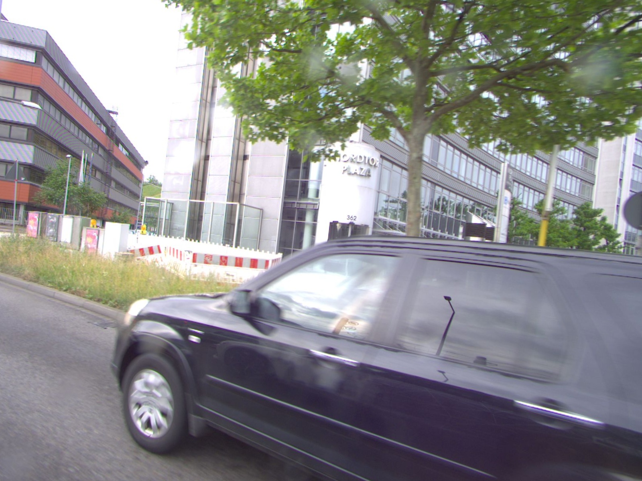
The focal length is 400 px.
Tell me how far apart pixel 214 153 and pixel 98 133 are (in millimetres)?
49574

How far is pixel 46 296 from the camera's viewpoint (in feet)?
24.7

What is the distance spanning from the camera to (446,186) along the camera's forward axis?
31.9 metres

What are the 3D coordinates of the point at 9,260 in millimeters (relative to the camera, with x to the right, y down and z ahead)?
(-7929, 481, 9600)

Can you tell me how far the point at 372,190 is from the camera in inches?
833

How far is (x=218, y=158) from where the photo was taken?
79.5 ft

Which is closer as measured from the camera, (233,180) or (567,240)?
(233,180)

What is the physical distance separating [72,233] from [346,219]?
40.5 feet

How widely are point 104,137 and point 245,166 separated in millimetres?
53744

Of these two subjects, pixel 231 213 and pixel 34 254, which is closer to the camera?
pixel 34 254

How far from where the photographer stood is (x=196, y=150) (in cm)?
2524

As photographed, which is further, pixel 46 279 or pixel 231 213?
pixel 231 213

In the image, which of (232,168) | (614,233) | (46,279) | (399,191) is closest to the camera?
(46,279)

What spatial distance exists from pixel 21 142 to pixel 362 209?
3960 cm

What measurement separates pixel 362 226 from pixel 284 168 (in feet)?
18.0

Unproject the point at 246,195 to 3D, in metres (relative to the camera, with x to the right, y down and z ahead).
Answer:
(-4.42, -2.54, 23.20)

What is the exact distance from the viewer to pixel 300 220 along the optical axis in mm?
24739

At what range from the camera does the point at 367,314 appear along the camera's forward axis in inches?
147

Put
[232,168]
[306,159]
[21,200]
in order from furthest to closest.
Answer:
[21,200]
[232,168]
[306,159]

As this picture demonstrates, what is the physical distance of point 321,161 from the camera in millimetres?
7593

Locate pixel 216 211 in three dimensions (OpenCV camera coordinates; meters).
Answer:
(-6.42, -1.75, 24.05)

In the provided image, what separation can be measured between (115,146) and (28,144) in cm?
3633

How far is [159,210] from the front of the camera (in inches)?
963
